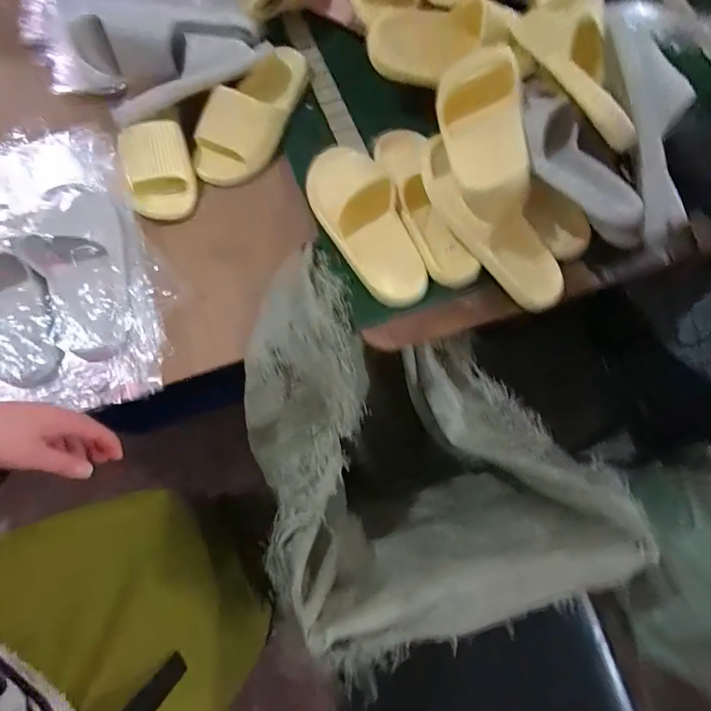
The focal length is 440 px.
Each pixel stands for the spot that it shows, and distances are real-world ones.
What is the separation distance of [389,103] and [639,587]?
1.249 meters

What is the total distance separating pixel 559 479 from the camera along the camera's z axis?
633mm

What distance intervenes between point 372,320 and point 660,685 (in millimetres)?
1485

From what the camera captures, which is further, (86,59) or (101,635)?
(86,59)

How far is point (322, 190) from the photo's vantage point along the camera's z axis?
63.6 cm

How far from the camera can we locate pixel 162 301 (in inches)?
24.98

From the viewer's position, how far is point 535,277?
0.575 metres

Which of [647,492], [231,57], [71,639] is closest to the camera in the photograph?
[71,639]

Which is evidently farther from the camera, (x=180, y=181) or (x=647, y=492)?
(x=647, y=492)

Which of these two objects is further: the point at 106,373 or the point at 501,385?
the point at 501,385

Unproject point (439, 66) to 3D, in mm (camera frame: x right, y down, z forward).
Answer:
(142, -491, 739)

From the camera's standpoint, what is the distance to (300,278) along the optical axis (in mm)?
615

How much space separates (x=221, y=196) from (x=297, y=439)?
1.360 feet

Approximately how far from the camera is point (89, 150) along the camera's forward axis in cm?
69.7

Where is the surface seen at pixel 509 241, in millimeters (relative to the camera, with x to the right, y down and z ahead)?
(197, -146, 558)

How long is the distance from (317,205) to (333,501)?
0.497 metres

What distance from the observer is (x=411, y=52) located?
27.54 inches

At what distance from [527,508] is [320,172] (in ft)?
2.142

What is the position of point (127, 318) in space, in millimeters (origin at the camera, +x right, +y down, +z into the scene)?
(-301, -49, 574)

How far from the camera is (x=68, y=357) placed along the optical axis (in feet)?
1.902

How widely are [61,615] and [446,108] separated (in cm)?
78.1

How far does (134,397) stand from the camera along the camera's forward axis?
1.908 ft

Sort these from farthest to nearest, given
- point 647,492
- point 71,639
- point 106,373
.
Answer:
1. point 647,492
2. point 106,373
3. point 71,639
